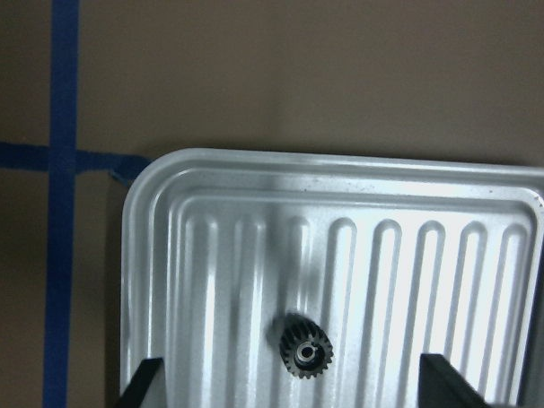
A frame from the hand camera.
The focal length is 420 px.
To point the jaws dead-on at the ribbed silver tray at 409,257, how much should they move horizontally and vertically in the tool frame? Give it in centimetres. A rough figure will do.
right by 6, up by 4
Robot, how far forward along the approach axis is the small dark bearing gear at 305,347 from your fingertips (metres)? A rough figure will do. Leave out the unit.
0.02
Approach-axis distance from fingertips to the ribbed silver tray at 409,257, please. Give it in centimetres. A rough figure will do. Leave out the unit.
3
